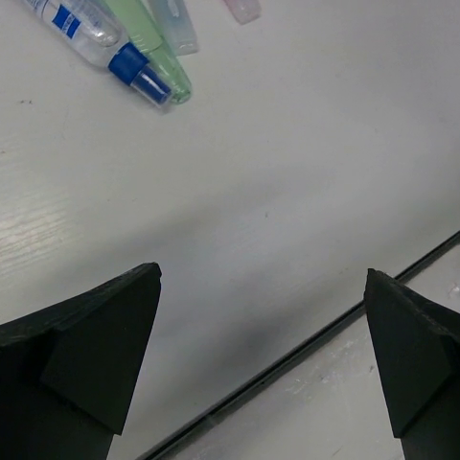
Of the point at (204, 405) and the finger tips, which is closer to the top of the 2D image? the finger tips
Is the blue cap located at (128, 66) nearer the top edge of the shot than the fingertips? yes
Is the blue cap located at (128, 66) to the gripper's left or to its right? left
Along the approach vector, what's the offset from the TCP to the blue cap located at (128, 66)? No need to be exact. 6 in
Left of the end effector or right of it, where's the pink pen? left
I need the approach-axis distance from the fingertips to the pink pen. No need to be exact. 9 in
